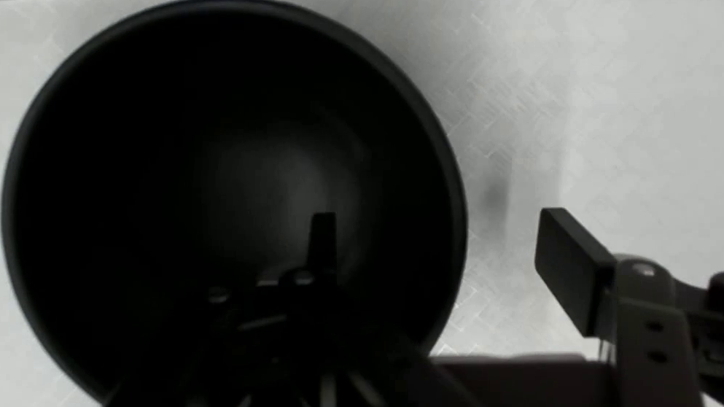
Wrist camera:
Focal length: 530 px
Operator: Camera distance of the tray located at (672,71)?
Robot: About 19.3 cm.
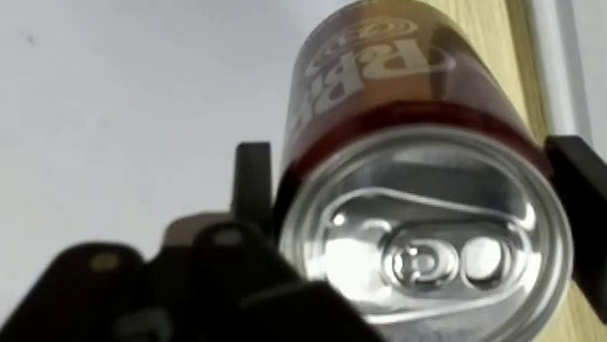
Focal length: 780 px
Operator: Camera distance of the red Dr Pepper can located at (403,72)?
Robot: About 15.4 cm.
